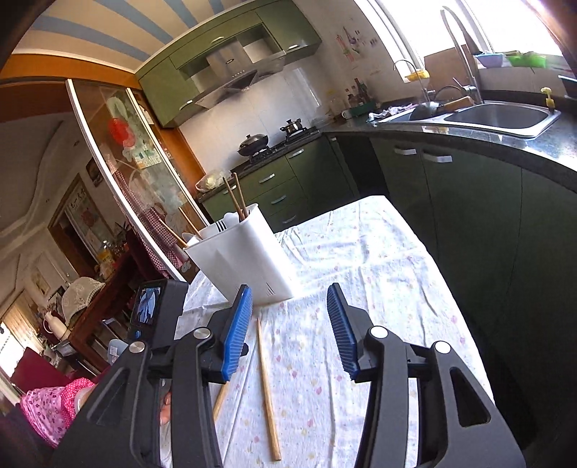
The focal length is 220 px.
Measured from the camera, pixel x=368, y=213 is 0.465m away.
From the viewpoint of this photo, pixel x=356, y=62 is 1.358m away.
In the real scene, pixel x=183, y=221 and pixel x=456, y=113 are separated by 1.802m, point to point.
Relative to the camera, pixel x=402, y=349 sits at a depth of 0.066m.
The z-distance from the camera to pixel x=183, y=221 is 1.602m.
The photo places pixel x=456, y=113 at a depth of 0.517m.
Of pixel x=410, y=313 and pixel x=181, y=197, the one nearer the lens is pixel x=410, y=313.
